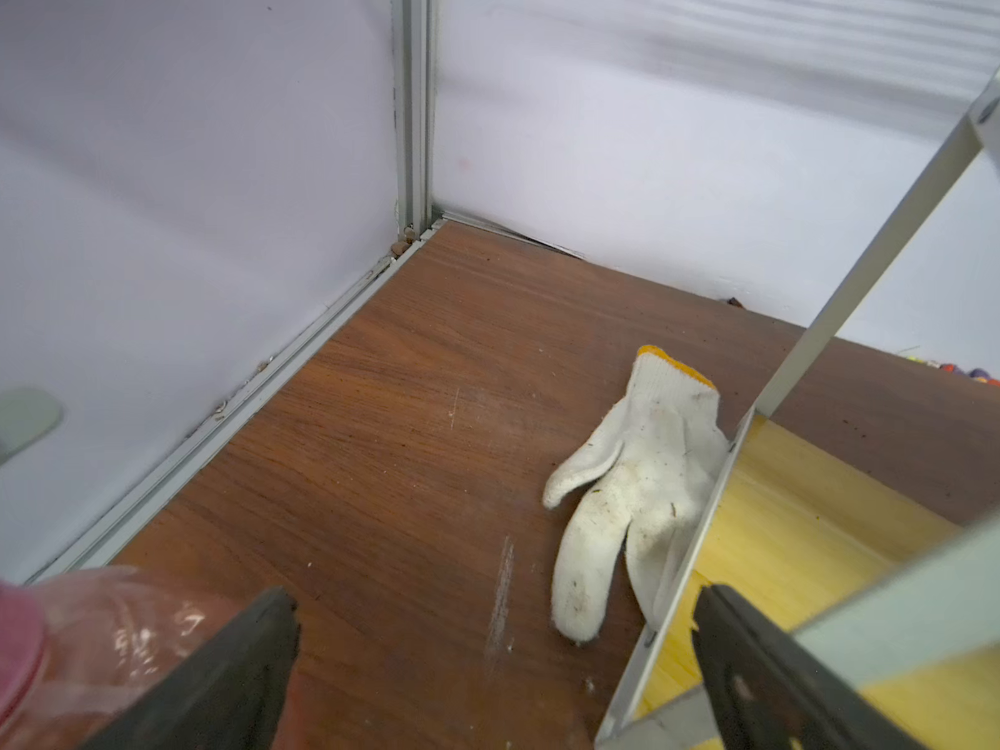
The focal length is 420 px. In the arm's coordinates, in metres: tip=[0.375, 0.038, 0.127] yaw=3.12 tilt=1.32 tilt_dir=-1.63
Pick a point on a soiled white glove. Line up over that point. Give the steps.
Soiled white glove: at (637, 494)
Spot straight below the gripper: (453, 729)
Offset right in the image: about 0.099 m
Offset up in the image: about 0.099 m
Image right, in the arm's axes = (cos(yaw), sin(yaw)) = (cos(3.12), sin(3.12)) = (-1.000, 0.022)
Image up, in the arm's axes = (-sin(yaw), cos(yaw)) = (-0.022, -1.000)
Move = offset right * image right + offset up * image up = 0.099 * (-1.000, 0.022) + 0.099 * (-0.022, -1.000) = (-0.101, -0.097) m
Goal = tip + move = (0.375, 0.038) + (-0.101, -0.097) = (0.274, -0.059) m
Distance to move = sqrt((-0.101)^2 + (-0.097)^2) = 0.140 m
Lined up before moving (within 0.02 m)? 0.140 >= 0.02, so no
